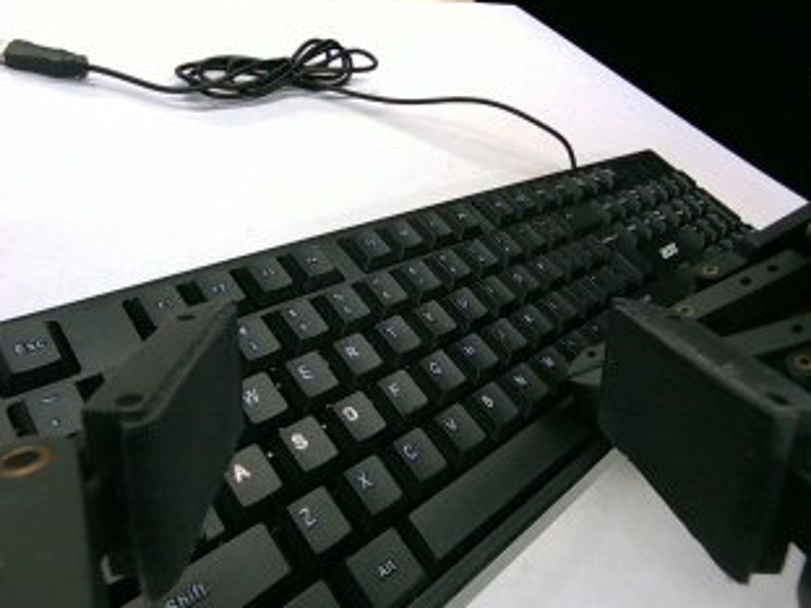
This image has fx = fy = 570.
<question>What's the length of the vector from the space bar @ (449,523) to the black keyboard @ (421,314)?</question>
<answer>about 0.076 meters</answer>
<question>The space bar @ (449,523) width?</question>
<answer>about 0.016 meters</answer>
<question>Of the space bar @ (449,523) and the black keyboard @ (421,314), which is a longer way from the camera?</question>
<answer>the black keyboard</answer>
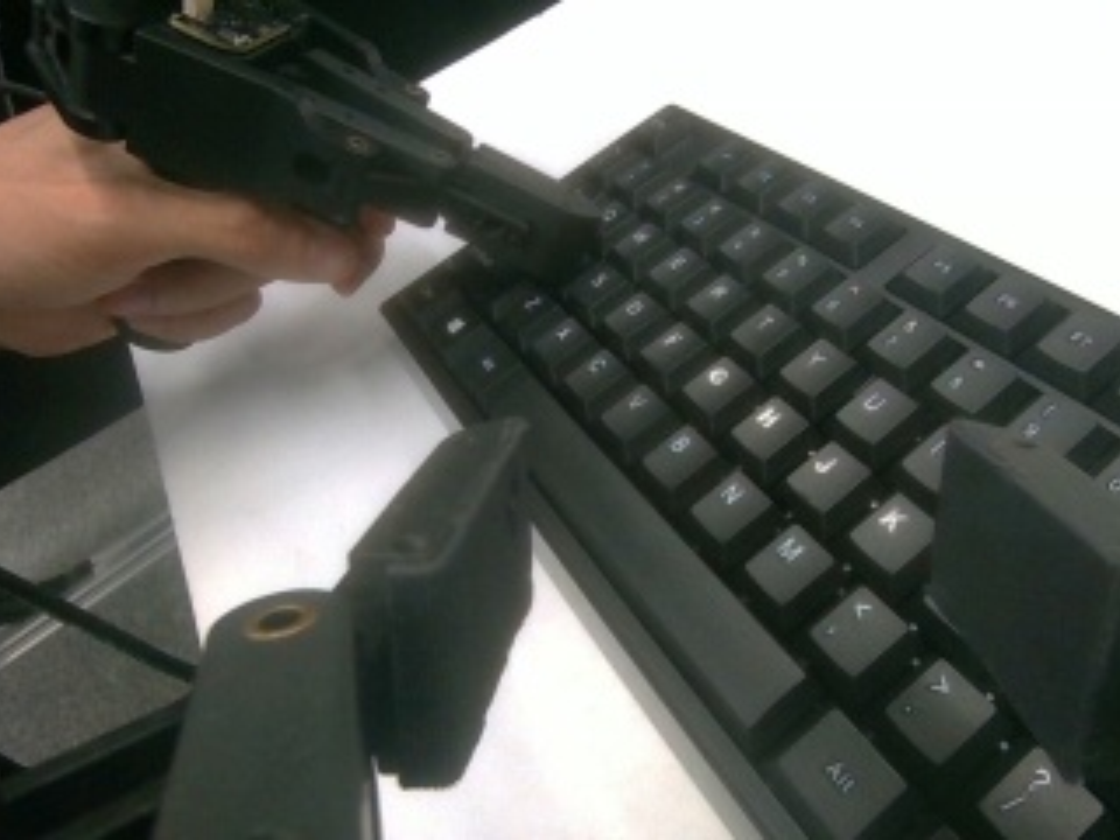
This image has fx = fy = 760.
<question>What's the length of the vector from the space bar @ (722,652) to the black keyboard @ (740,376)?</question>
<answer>about 0.067 meters</answer>
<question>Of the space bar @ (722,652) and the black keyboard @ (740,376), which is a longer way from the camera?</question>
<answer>the black keyboard</answer>
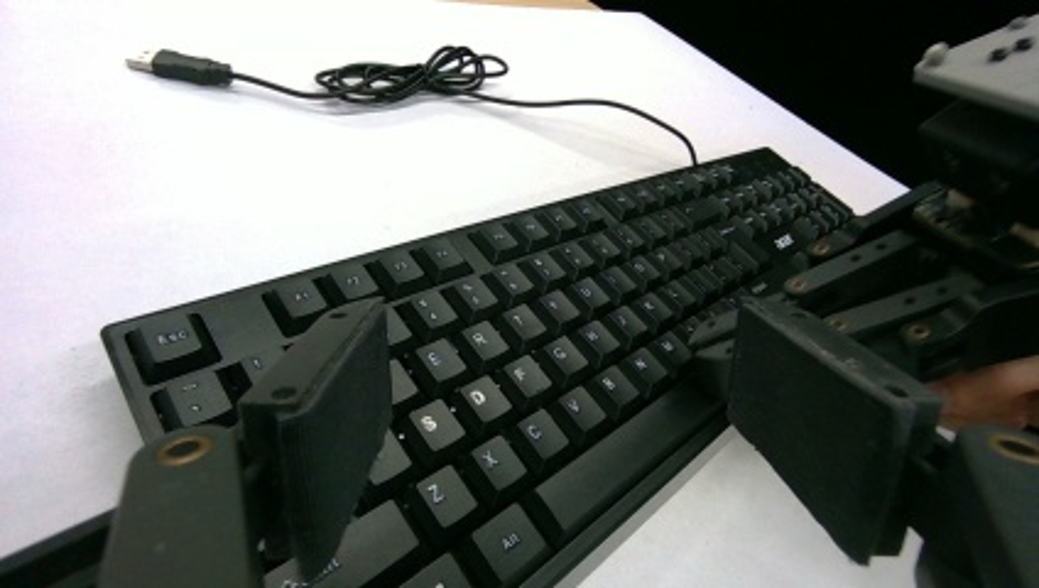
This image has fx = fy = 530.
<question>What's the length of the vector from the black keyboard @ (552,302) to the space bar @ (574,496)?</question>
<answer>about 0.076 meters</answer>
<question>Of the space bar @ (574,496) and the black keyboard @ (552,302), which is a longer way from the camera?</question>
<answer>the black keyboard</answer>
